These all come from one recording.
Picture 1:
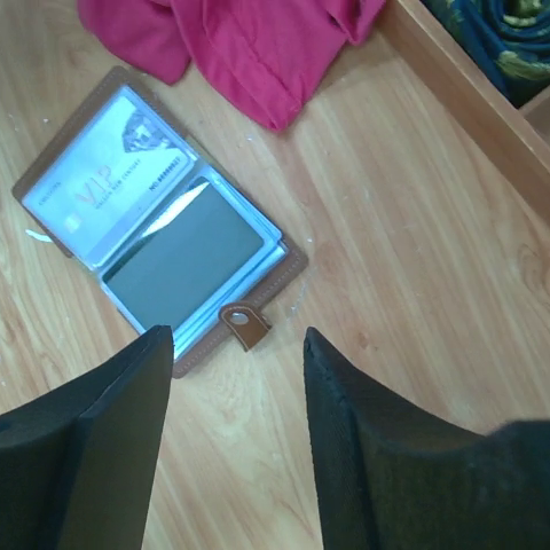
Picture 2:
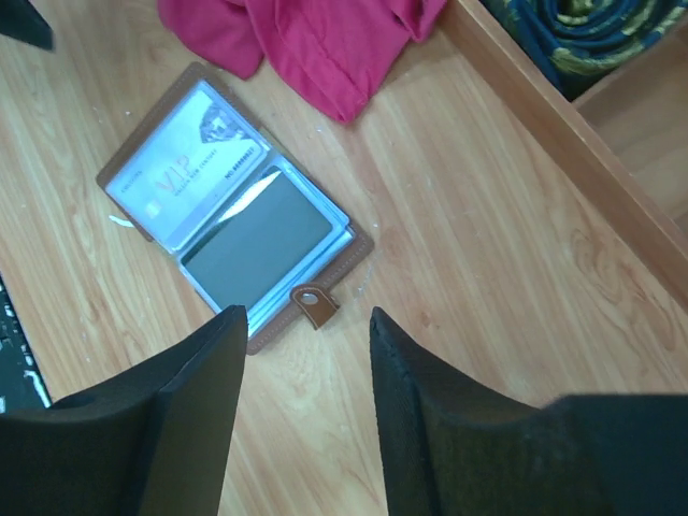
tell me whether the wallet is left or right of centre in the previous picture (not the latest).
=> left
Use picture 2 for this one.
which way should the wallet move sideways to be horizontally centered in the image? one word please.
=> right
